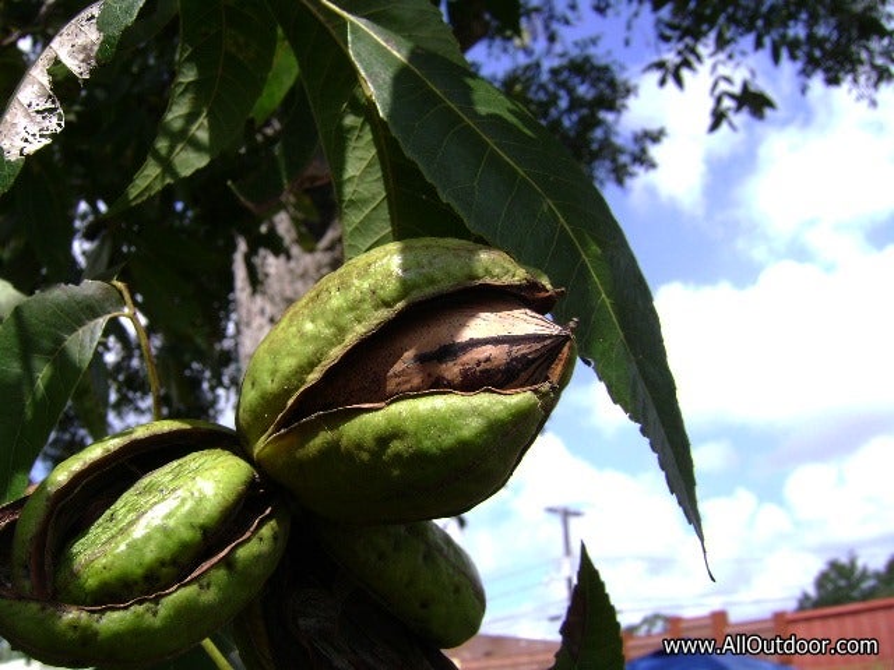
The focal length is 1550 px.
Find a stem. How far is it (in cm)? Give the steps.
Position in the image: (143, 348)
Edges: (123, 282), (161, 416)
Span in the image = √((161 − 123)² + (416 − 282)²) = 139 px
Real span ≈ 2.2 cm
Distance = focal length × real span ÷ span in the image = 1550 × 2.2 ÷ 139 = 24.5 cm
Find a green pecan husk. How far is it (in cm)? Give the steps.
Position in the image: (409, 395)
Edges: (256, 462), (558, 295)
Span in the image = √((558 − 256)² + (462 − 295)²) = 345 px
Real span ≈ 5.0 cm
Distance = focal length × real span ÷ span in the image = 1550 × 5.0 ÷ 345 = 22.5 cm
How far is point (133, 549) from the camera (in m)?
0.219
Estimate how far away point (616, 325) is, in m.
0.243
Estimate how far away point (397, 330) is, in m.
0.225
